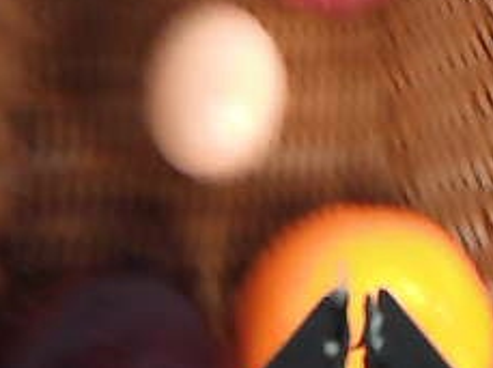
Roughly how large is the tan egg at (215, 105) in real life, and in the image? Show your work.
Actual size ≈ 5.9 cm
Edge pixels: (215, 3), (215, 179)
Apparent size = 179 - 3 = 176 px
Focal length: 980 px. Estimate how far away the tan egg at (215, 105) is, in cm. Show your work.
Distance = focal length × actual size / apparent size = 980 × 5.9 / 176 = 32.9 cm
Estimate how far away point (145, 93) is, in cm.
31.7
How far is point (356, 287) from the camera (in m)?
0.28
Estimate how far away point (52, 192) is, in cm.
31.2
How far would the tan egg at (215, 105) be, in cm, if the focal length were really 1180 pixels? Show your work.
Distance = focal length × actual size / apparent size = 1180 × 5.9 / 176 = 39.6 cm
